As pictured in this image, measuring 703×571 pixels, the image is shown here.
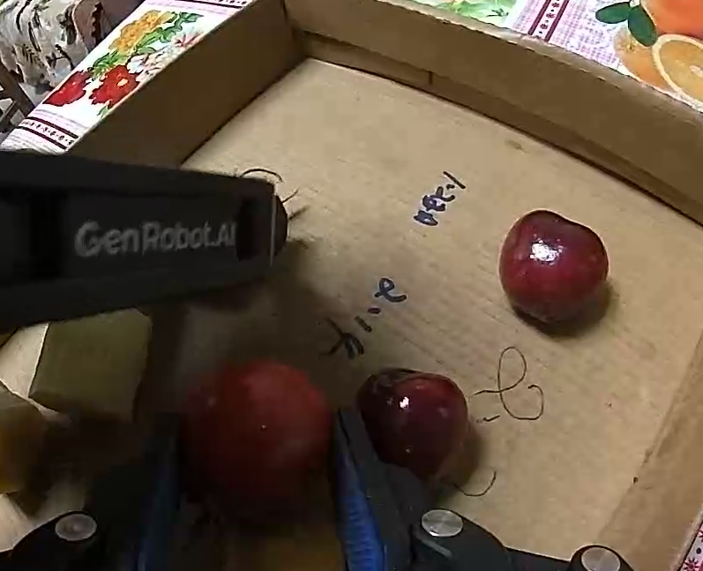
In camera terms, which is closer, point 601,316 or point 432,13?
point 601,316

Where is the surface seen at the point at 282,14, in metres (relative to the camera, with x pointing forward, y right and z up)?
(0.211, -0.026, 0.116)

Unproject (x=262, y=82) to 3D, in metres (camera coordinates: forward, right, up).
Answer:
(0.217, -0.036, 0.086)

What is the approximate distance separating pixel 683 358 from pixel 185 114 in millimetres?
193

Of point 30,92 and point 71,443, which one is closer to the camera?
point 71,443

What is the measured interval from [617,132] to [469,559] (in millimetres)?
139

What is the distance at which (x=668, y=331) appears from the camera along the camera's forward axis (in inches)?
5.44

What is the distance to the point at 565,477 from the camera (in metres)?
0.124

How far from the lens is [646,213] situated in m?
0.159

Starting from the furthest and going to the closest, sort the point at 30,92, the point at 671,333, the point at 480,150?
the point at 30,92
the point at 480,150
the point at 671,333

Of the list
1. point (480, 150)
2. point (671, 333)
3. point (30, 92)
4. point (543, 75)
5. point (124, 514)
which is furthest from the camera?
point (30, 92)

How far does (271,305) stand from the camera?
16.1 centimetres

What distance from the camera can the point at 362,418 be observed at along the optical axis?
0.120m

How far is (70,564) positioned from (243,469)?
4.3cm

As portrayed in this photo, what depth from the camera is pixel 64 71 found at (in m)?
1.496

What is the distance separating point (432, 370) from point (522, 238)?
42mm

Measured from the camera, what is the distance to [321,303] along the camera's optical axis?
0.159 metres

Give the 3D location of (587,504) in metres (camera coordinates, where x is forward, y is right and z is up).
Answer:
(0.119, 0.061, -0.053)

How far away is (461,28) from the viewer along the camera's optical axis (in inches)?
6.61

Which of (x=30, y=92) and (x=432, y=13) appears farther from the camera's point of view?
(x=30, y=92)

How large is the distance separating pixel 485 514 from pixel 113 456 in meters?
0.105

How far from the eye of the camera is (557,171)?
17.2cm

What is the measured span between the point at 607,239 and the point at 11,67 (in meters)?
2.204
